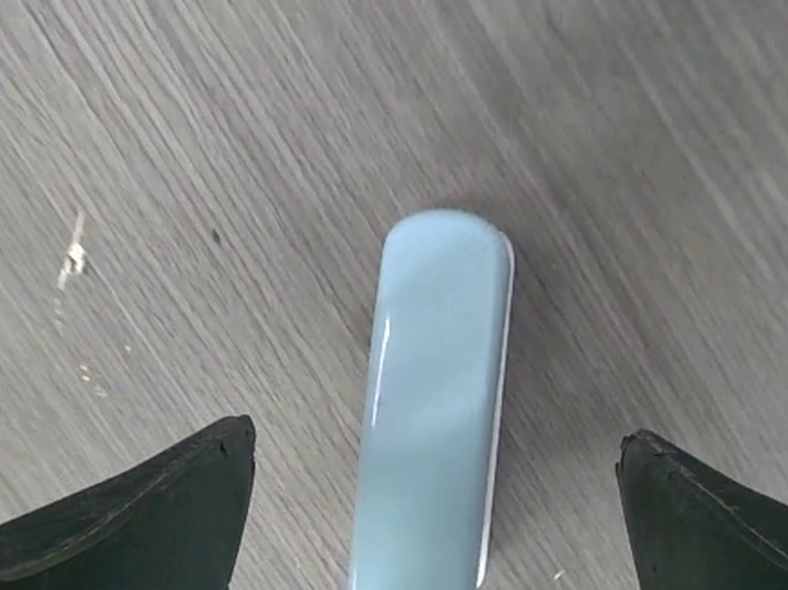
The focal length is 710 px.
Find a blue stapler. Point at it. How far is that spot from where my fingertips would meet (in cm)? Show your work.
Where the fingertips would meet: at (433, 439), depth: about 14.9 cm
Blue stapler: at (446, 268), depth: about 15.1 cm
Forward = object depth - fingertip depth = 15.1 - 14.9 = 0.2 cm
Right of the fingertips: about 0.3 cm
Down from the fingertips: about -3.6 cm
Straight-line distance = sqrt(forward^2 + right^2 + down^2) = sqrt(0.2^2 + 0.3^2 + (-3.6)^2) = 3.6 cm
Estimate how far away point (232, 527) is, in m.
0.135
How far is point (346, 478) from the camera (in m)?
0.206
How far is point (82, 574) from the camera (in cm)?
8.0
